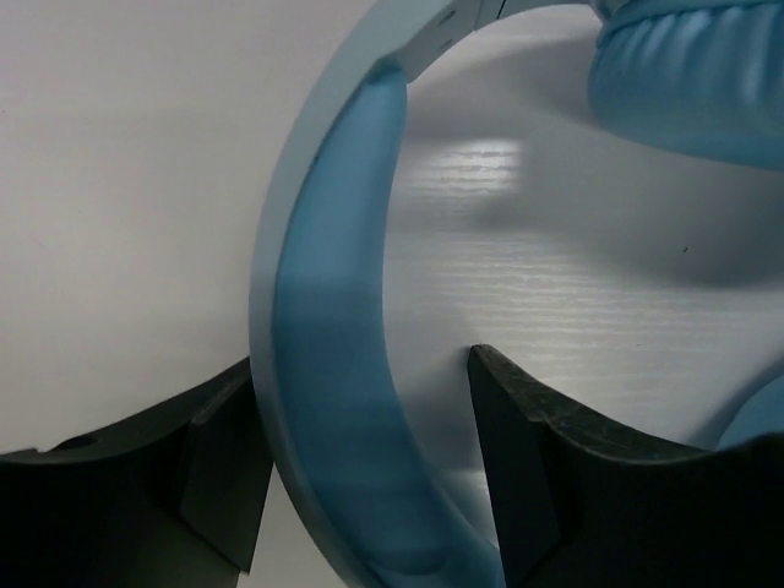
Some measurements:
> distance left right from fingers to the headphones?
0.3 centimeters to the left
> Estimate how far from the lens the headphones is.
10.9 centimeters
